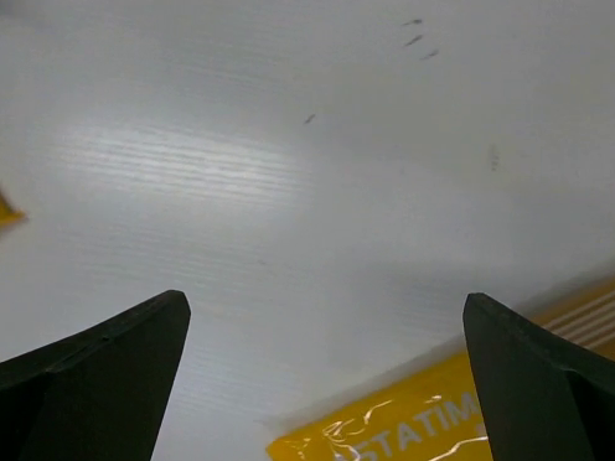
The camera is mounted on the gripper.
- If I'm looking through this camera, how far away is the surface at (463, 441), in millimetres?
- 288 mm.
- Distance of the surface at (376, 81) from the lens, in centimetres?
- 30.2 cm.
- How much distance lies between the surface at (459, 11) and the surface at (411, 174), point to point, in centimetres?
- 10.3 cm.
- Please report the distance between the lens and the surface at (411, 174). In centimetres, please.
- 30.3 cm.
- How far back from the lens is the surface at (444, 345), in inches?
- 12.1 in.
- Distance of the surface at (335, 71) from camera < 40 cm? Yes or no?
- Yes.
